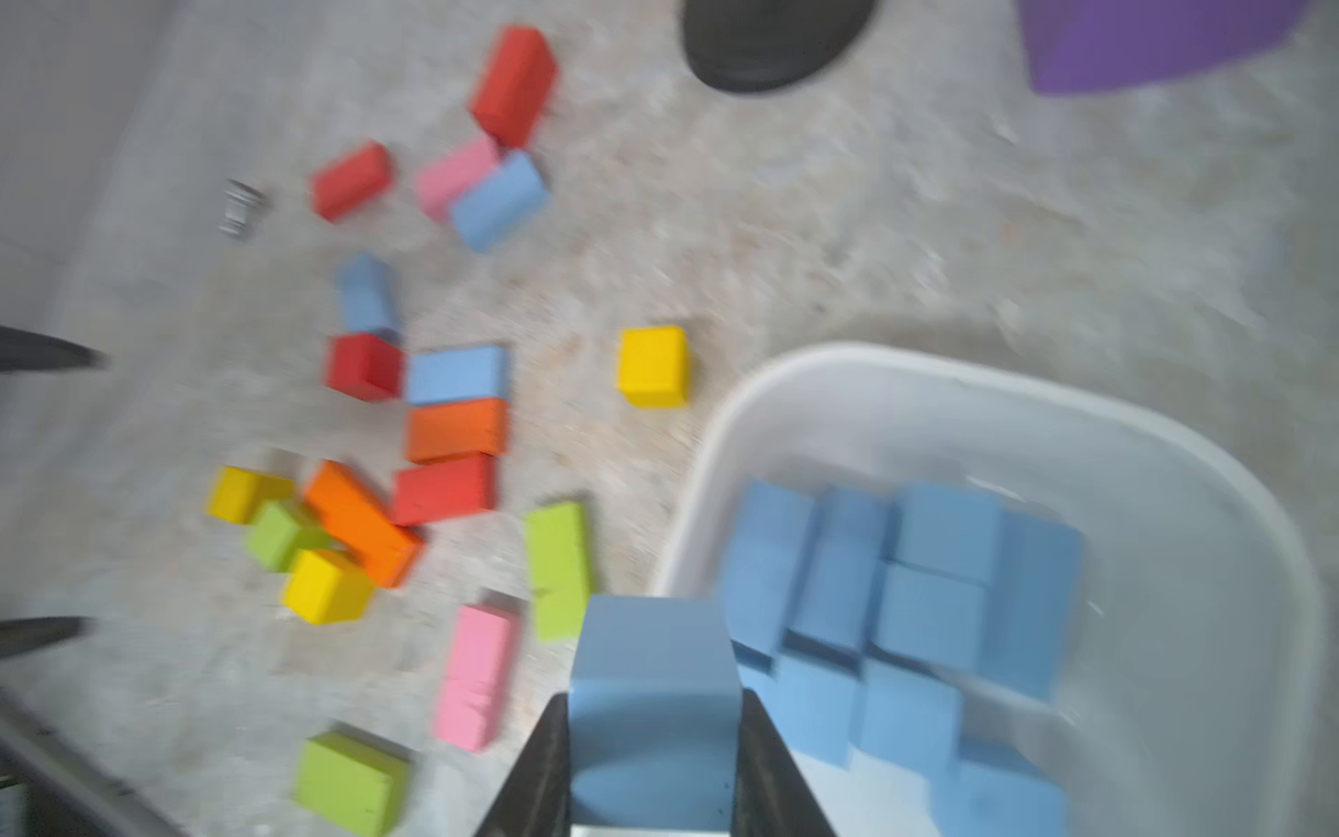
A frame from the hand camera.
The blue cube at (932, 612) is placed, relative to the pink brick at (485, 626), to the right in this shot.
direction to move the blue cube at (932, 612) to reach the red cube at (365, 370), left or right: left
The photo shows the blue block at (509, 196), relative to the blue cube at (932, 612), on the left.
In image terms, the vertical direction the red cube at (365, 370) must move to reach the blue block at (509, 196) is up.
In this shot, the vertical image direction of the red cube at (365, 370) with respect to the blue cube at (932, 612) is up.
